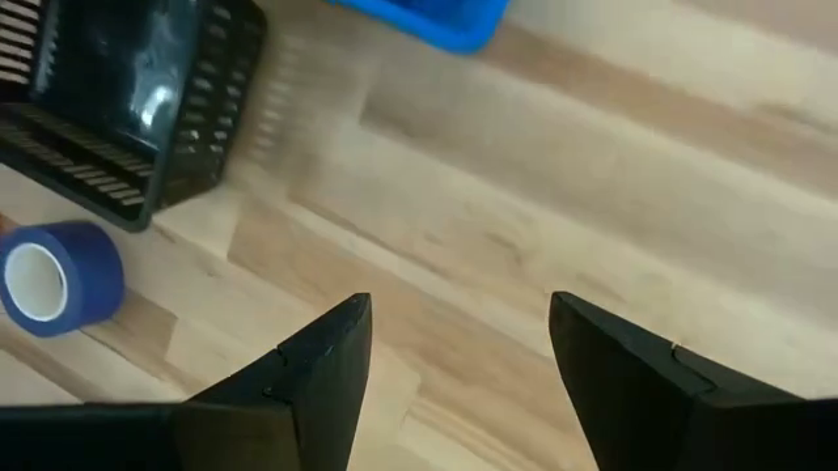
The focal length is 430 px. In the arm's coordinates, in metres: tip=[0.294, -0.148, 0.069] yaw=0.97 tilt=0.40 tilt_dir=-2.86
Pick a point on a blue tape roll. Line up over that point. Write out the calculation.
Blue tape roll: pixel (62, 287)
Where the gripper would land: (508, 262)
Gap right in the image ≈ -0.226 m
Gap up in the image ≈ -0.020 m
Image right, in the arm's axes = (cos(yaw), sin(yaw)) = (cos(0.97), sin(0.97)) = (0.565, 0.825)
Image up, in the arm's axes = (-sin(yaw), cos(yaw)) = (-0.825, 0.565)
Move = gap right · image right + gap up · image up = -0.226 · (0.565, 0.825) + (-0.020) · (-0.825, 0.565) = (-0.111, -0.198) m
Goal = tip + move = (0.294, -0.148) + (-0.111, -0.198) = (0.183, -0.346) m
Length of the move = √((-0.111)² + (-0.198)²) = 0.227 m
Lined up before moving (within 0.02 m)? 0.227 ≥ 0.02, so no
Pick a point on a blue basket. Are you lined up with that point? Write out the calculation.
Blue basket: pixel (461, 30)
Where the gripper would land: (508, 262)
Gap right in the image ≈ -0.006 m
Gap up in the image ≈ 0.075 m
Image right, in the arm's axes = (cos(yaw), sin(yaw)) = (cos(0.97), sin(0.97)) = (0.565, 0.825)
Image up, in the arm's axes = (-sin(yaw), cos(yaw)) = (-0.825, 0.565)
Move = gap right · image right + gap up · image up = -0.006 · (0.565, 0.825) + 0.075 · (-0.825, 0.565) = (-0.065, 0.037) m
Goal = tip + move = (0.294, -0.148) + (-0.065, 0.037) = (0.229, -0.111) m
Length of the move = √((-0.065)² + 0.037²) = 0.075 m
Lined up (within 0.02 m)? 0.075 ≥ 0.02, so no
